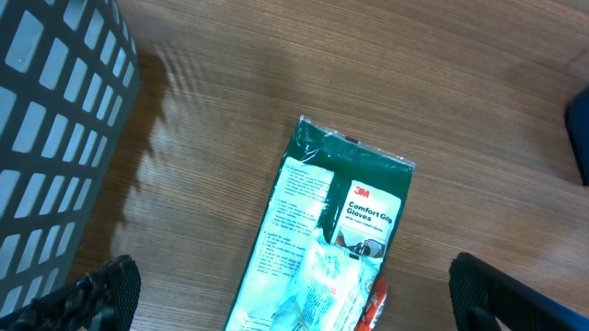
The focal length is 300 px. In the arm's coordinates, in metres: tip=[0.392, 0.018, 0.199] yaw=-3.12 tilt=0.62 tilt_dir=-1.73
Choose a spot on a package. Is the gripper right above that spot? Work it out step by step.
Package: at (338, 196)
Going straight down, the gripper lands at: (268, 230)
Gap right in the image ≈ 0.069 m
Gap up in the image ≈ 0.035 m
Image right, in the arm's axes = (cos(yaw), sin(yaw)) = (cos(-3.12), sin(-3.12)) = (-1.000, -0.022)
Image up, in the arm's axes = (-sin(yaw), cos(yaw)) = (0.022, -1.000)
Move = gap right × image right + gap up × image up = 0.069 × (-1.000, -0.022) + 0.035 × (0.022, -1.000) = (-0.068, -0.037) m
Target = tip + move = (0.392, 0.018) + (-0.068, -0.037) = (0.324, -0.019) m
Distance to move = √((-0.068)² + (-0.037)²) = 0.077 m
Lined up (within 0.02 m)? 0.077 ≥ 0.02, so no
